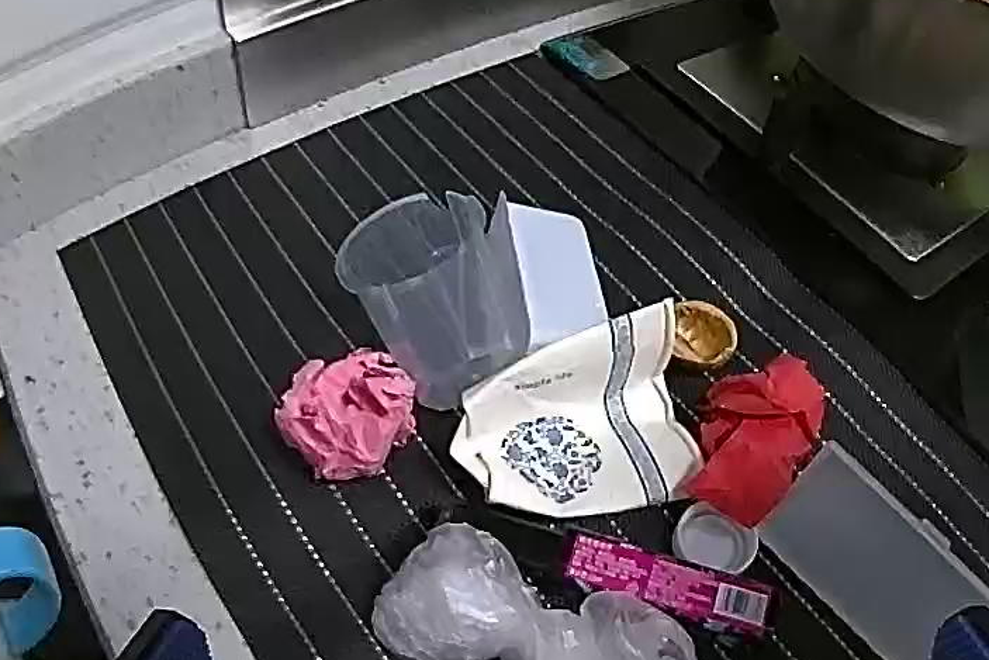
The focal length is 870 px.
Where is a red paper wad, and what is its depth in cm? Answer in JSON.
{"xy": [757, 436], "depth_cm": 32.2}
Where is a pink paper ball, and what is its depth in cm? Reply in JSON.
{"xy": [346, 411], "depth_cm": 31.8}
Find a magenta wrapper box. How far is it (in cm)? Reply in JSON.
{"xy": [677, 584], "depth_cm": 30.3}
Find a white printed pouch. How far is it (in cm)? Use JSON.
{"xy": [564, 429], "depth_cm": 34.0}
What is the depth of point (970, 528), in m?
0.348
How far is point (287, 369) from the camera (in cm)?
35.9
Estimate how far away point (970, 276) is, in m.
0.434
